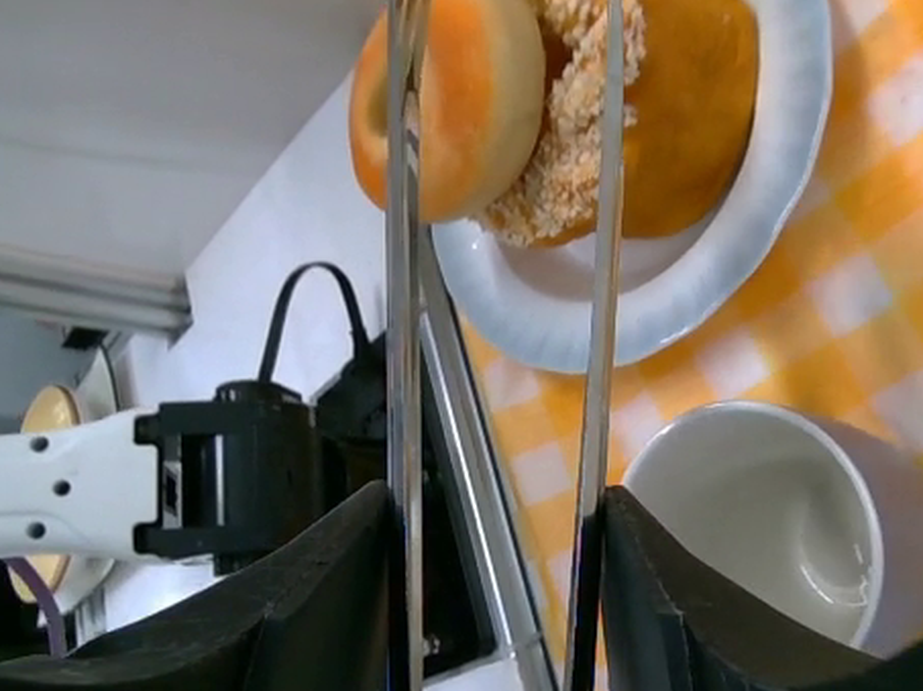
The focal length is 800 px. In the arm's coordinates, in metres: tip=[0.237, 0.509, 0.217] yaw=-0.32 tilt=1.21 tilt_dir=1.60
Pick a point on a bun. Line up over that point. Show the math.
Bun: at (483, 58)
Where the gripper would land: (845, 529)
Gap right in the picture ≈ -0.061 m
Gap up in the picture ≈ 0.147 m
Picture right, in the arm's axes = (cos(yaw), sin(yaw)) = (cos(-0.32), sin(-0.32)) = (0.949, -0.315)
Picture up, in the arm's axes = (-sin(yaw), cos(yaw)) = (0.315, 0.949)
Move = gap right × picture right + gap up × picture up = -0.061 × (0.949, -0.315) + 0.147 × (0.315, 0.949) = (-0.012, 0.159) m
New position = tip + move = (0.237, 0.509) + (-0.012, 0.159) = (0.225, 0.668) m
Length of the move = √((-0.012)² + 0.159²) = 0.159 m
Lined up to begin with (within 0.02 m)? 0.159 ≥ 0.02, so no
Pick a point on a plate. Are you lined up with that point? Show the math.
Plate: at (524, 300)
Where the gripper would land: (845, 529)
Gap right in the picture ≈ -0.133 m
Gap up in the picture ≈ 0.106 m
Picture right, in the arm's axes = (cos(yaw), sin(yaw)) = (cos(-0.32), sin(-0.32)) = (0.949, -0.315)
Picture up, in the arm's axes = (-sin(yaw), cos(yaw)) = (0.315, 0.949)
Move = gap right × picture right + gap up × picture up = -0.133 × (0.949, -0.315) + 0.106 × (0.315, 0.949) = (-0.093, 0.142) m
New position = tip + move = (0.237, 0.509) + (-0.093, 0.142) = (0.144, 0.651) m
Length of the move = √((-0.093)² + 0.142²) = 0.170 m
Lined up (within 0.02 m)? 0.170 ≥ 0.02, so no
